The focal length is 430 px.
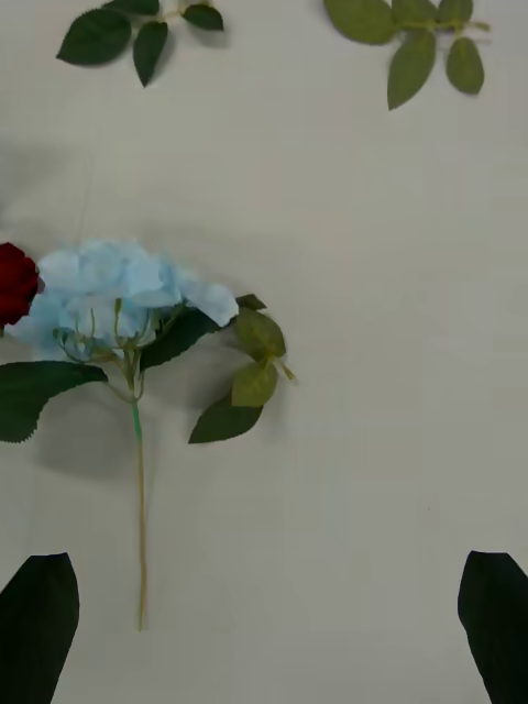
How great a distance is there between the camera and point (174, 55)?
1.253 ft

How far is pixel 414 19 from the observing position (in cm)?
35.5

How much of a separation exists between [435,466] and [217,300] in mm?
200

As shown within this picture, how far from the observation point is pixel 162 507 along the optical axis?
0.34 metres

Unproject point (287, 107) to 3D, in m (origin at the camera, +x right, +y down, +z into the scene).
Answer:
(0.025, -0.208, 0.363)

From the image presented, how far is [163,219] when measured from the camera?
0.37m

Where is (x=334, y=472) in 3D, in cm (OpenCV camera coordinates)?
(5.8, 9.0, 32.6)

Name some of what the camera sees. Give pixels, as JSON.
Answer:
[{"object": "blue flower", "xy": [122, 292]}]

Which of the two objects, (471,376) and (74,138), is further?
(74,138)

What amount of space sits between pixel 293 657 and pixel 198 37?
1.693 feet

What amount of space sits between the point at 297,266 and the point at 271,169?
3.41 inches

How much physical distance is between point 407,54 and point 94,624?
1.726 ft

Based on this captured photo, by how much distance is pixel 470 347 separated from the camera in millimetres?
323

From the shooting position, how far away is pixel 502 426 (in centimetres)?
31.4

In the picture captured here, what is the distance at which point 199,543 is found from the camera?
33.4 cm

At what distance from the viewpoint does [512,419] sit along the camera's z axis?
31.3 cm
